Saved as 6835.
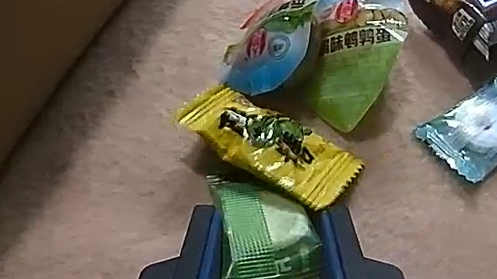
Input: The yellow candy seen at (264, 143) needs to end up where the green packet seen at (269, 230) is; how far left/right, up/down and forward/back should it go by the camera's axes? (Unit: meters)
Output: 0.001 metres to the right / 0.020 metres down / 0.013 metres back
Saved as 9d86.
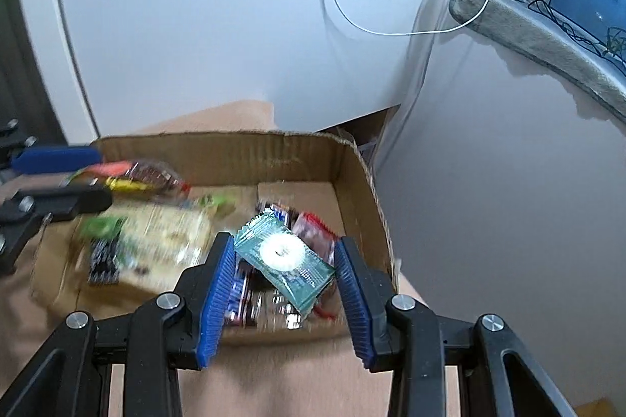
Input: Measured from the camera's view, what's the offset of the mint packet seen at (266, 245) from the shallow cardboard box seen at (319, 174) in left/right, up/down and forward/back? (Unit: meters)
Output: 0.044 metres to the left / 0.023 metres down / 0.188 metres back
